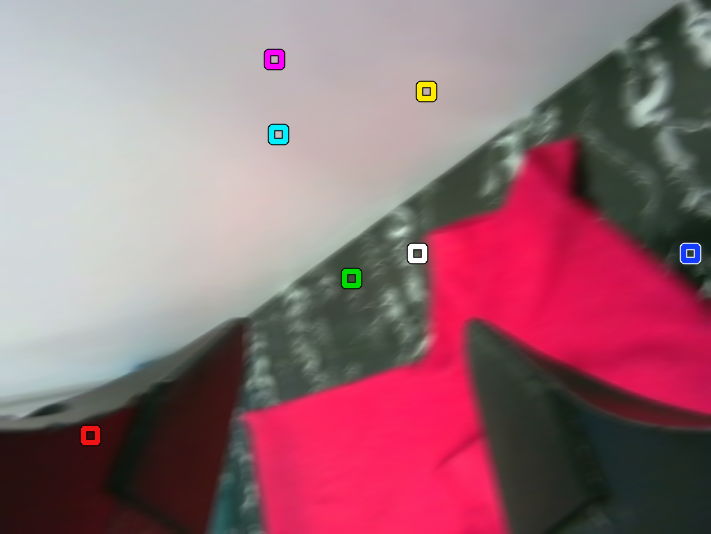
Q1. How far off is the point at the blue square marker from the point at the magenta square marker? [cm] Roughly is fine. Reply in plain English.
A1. The distance from the point at the magenta square marker to the point at the blue square marker is 24 centimetres.

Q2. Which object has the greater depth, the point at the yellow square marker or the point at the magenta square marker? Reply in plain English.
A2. Ranking the point at the yellow square marker and the point at the magenta square marker by depth, the farther comes out as the point at the yellow square marker.

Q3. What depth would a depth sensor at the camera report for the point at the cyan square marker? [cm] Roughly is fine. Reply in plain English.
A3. The point at the cyan square marker lies at roughly 26 centimetres from the camera.

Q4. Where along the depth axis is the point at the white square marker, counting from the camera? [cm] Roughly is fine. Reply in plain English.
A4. Relative to the camera, the point at the white square marker sits at a depth of 40 centimetres.

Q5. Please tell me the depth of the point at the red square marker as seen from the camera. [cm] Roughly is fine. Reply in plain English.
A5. The z-distance from the camera to the point at the red square marker is 6 centimetres.

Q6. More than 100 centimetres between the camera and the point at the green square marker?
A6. no

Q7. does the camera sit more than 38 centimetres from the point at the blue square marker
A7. no

